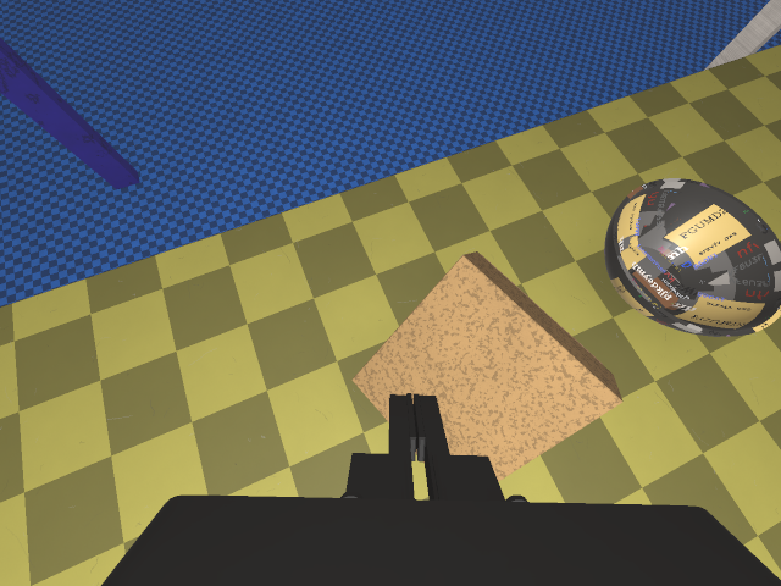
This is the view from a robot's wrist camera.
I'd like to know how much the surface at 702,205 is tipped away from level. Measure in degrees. 67°.
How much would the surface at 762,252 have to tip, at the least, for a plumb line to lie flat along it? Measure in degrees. 18°.
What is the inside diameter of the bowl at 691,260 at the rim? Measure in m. 0.12 m.
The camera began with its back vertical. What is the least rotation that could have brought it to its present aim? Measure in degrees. 71°.
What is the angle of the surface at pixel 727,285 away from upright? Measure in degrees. 35°.
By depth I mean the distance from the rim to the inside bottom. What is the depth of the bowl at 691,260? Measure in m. 0.05 m.
